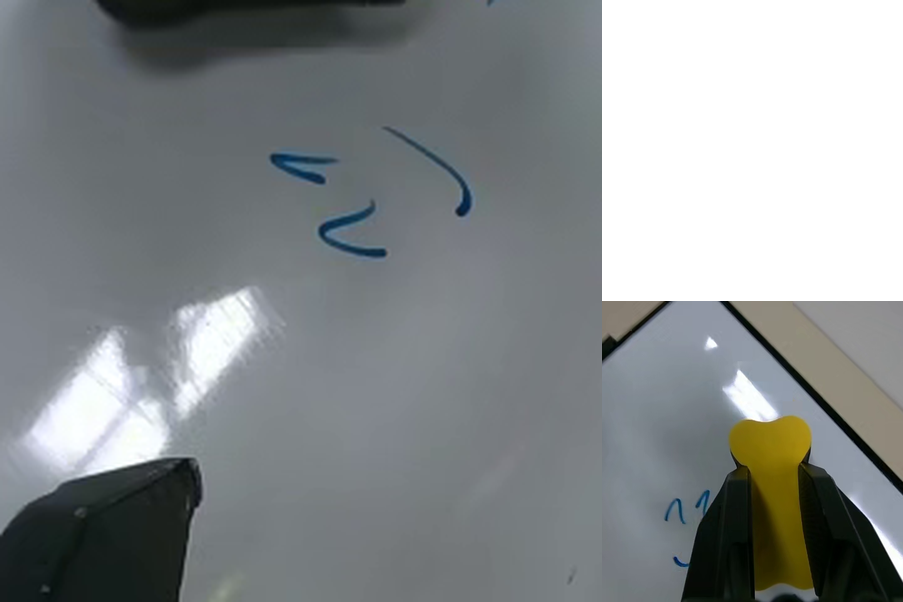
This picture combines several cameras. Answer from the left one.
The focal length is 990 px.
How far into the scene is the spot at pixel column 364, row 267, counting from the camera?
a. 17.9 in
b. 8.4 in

b. 8.4 in

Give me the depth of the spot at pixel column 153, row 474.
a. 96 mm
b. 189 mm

a. 96 mm

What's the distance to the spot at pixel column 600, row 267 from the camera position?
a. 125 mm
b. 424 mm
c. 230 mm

c. 230 mm

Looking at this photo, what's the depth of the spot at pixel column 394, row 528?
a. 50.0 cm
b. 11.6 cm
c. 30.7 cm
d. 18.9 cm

d. 18.9 cm

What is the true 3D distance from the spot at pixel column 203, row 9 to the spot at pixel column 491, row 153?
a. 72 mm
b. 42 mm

a. 72 mm

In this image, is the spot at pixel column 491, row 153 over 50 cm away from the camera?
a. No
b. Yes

a. No

